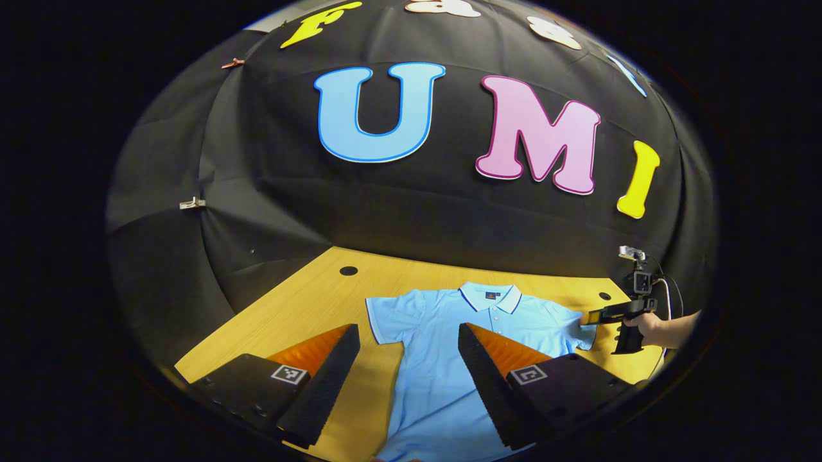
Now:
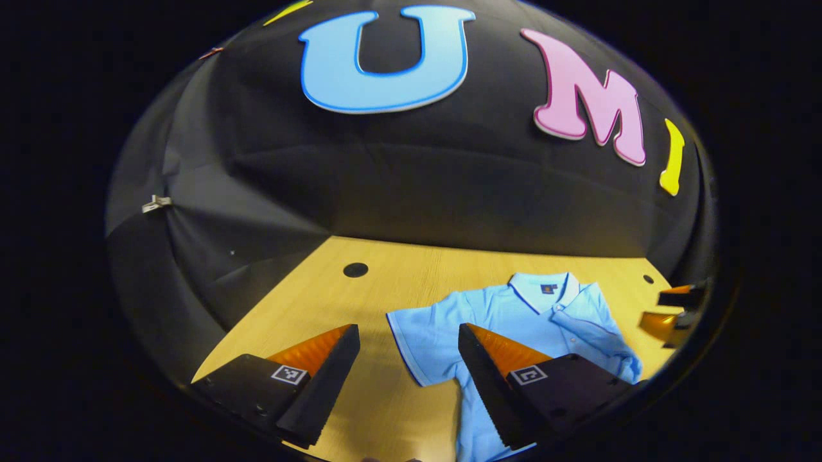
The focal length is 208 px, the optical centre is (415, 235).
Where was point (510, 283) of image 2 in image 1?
[460, 289]
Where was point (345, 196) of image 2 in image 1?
[345, 217]
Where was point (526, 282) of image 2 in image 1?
[474, 288]
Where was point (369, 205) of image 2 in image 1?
[361, 226]
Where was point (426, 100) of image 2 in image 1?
[400, 155]
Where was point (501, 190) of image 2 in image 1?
[453, 219]
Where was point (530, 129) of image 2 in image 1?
[473, 174]
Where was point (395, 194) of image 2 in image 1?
[379, 219]
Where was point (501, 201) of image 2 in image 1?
[454, 227]
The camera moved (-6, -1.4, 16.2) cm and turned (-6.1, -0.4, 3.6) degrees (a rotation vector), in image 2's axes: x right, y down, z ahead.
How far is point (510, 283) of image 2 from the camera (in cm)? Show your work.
Same point in image 1: (460, 289)
Lens distortion: too large to triangulate
Depth ≈ 37.5 cm
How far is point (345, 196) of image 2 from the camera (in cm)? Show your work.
Same point in image 1: (345, 217)
Lens distortion: too large to triangulate
Depth ≈ 39.4 cm
